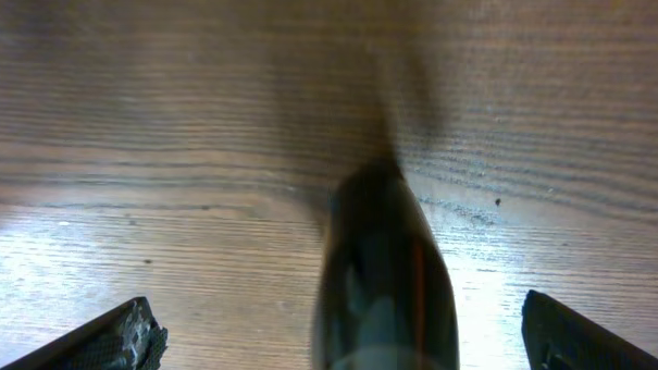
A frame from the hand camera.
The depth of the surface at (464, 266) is 149 millimetres.
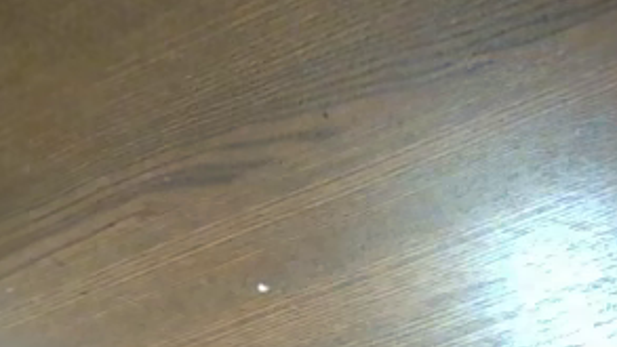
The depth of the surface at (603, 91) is 340 millimetres.
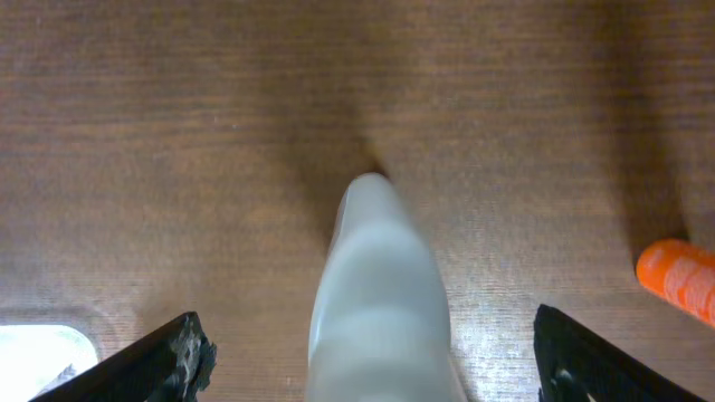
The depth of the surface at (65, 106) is 162 millimetres.
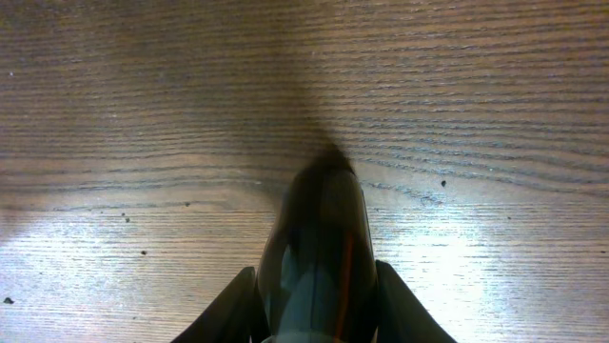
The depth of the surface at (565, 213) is 133 millimetres.
